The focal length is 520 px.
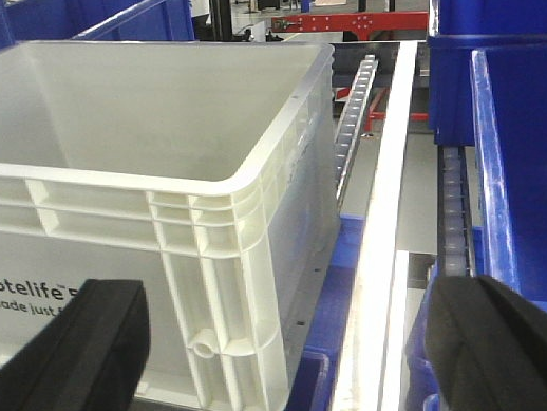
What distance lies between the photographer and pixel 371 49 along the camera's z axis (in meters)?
1.151

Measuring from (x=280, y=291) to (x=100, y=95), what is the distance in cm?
36.7

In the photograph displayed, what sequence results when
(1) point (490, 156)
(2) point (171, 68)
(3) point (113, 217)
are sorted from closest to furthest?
(3) point (113, 217) < (1) point (490, 156) < (2) point (171, 68)

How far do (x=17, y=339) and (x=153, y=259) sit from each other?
20.6cm

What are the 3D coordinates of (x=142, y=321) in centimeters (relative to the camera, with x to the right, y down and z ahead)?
(-2.7, 2.4, 10.9)

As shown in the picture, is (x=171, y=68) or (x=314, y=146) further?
(x=171, y=68)

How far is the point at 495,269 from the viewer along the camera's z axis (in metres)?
0.311

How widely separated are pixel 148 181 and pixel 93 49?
360 millimetres

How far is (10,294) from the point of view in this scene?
0.430 m

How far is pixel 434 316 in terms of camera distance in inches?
4.27

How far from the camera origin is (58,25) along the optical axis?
123.8cm

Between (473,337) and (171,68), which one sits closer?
(473,337)

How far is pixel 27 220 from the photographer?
0.364 metres

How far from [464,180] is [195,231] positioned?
50.8 centimetres

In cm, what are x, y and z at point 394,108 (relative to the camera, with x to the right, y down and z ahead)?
(20.3, -16.3, 86.3)

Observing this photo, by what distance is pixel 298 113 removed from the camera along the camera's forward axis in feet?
1.326

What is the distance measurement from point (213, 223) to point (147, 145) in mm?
376

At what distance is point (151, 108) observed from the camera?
632 millimetres

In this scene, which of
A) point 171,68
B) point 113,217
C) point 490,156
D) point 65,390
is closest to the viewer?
point 65,390

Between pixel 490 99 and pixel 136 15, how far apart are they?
2.398 feet

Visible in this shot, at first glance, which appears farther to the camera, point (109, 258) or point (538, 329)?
point (109, 258)

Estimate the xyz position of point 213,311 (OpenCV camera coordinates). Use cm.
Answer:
(-4.0, 7.1, 35.8)

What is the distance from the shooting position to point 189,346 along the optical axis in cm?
38.1
